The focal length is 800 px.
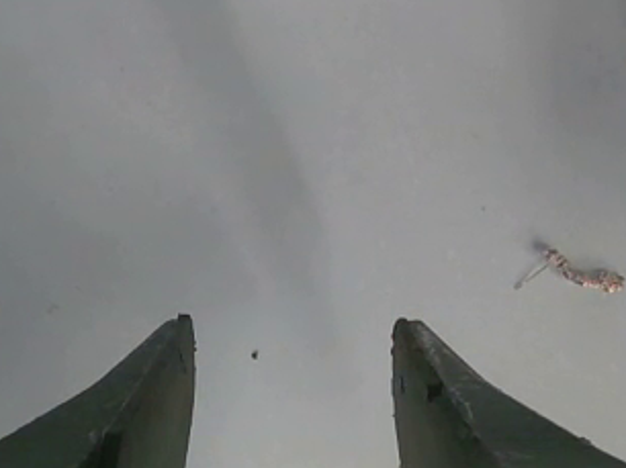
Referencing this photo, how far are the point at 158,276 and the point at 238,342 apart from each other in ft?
0.09

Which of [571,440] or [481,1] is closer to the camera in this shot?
[571,440]

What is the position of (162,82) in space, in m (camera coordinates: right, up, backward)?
(-0.036, 0.037, -0.194)

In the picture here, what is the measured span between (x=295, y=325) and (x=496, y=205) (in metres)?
0.06

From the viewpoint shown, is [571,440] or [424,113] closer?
[571,440]

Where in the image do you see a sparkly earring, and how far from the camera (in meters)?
(577, 276), 0.214 meters

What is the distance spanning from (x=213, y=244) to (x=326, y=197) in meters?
0.03

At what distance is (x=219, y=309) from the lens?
0.20 m

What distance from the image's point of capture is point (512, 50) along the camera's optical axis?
7.96 inches

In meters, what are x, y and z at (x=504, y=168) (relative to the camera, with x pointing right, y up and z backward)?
(0.049, 0.017, -0.207)

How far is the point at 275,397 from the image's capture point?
8.27 inches

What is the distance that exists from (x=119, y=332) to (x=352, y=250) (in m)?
0.06

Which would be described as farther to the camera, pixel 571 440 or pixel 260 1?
pixel 260 1

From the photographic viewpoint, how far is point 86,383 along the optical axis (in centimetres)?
20.4

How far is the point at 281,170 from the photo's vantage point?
200 millimetres

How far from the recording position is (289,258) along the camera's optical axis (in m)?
0.20

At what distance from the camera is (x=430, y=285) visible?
210 millimetres

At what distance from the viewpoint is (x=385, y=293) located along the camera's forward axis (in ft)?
0.69
